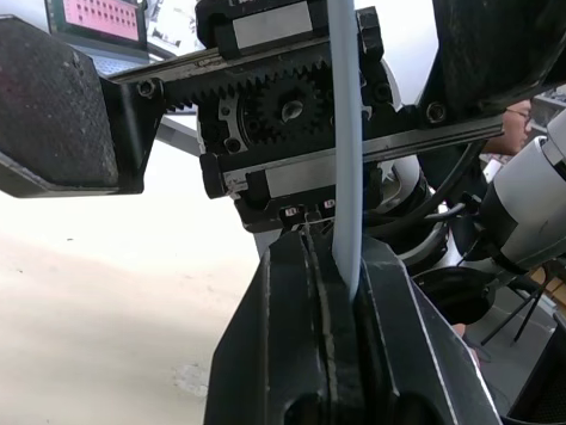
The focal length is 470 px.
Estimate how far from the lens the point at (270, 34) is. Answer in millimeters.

About 116 mm

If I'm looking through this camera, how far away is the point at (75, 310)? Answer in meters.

About 0.264 m

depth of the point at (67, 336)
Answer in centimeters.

About 24.5 cm

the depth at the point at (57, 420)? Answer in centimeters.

About 19.8 cm

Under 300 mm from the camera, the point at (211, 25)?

Yes

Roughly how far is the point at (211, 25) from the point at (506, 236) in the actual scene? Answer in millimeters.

About 242 mm

